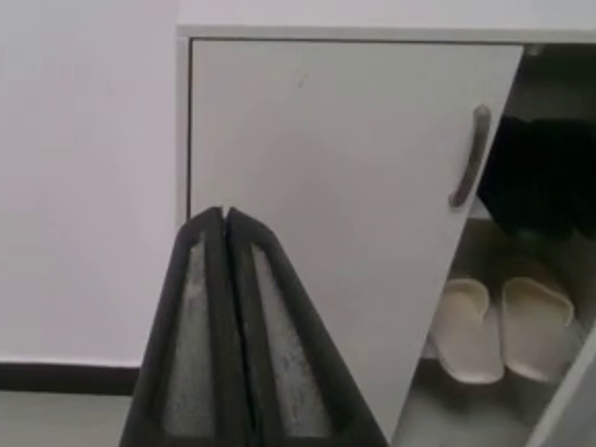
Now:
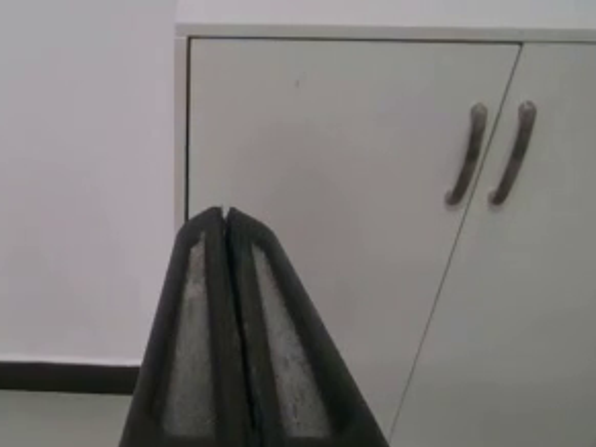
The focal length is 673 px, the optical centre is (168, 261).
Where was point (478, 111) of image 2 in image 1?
[481, 113]
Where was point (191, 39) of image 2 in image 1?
[193, 41]
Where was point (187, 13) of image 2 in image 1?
[189, 14]
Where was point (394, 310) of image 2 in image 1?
[396, 312]
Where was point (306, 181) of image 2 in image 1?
[308, 183]
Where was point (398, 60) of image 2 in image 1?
[400, 62]
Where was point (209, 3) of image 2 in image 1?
[211, 4]
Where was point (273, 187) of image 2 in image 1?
[275, 189]
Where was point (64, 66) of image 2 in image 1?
[66, 67]
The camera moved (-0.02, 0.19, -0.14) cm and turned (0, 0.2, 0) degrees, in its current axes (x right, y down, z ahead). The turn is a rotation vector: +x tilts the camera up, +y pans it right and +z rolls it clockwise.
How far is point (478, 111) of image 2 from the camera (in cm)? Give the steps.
Same point in image 1: (481, 113)
Lens distortion: small
Corrected for the turn = (481, 113) rotated by (0, -0.2, 0) degrees = (478, 113)
Parallax in y = 113 − 111 = 2 px, too small to triangulate
Estimated depth ≈ 57.5 cm
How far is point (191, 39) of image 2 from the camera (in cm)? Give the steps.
Same point in image 1: (193, 41)
Lens distortion: small
Corrected for the turn = (193, 41) rotated by (0, -0.2, 0) degrees = (191, 41)
Parallax in y = 41 − 39 = 2 px, too small to triangulate
Estimated depth ≈ 54.0 cm
